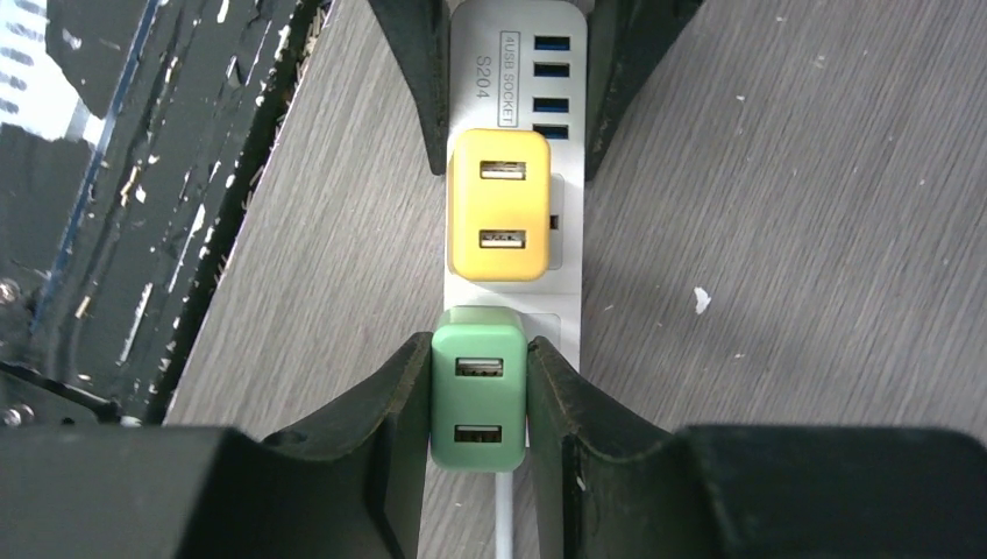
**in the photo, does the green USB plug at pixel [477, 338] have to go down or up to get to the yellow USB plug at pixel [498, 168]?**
up

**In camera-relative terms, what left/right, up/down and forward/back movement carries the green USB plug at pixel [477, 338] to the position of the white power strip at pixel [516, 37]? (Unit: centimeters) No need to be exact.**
right 1 centimeter; up 10 centimeters; forward 4 centimeters

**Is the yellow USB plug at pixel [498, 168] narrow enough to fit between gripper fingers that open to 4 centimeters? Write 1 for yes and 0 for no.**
1

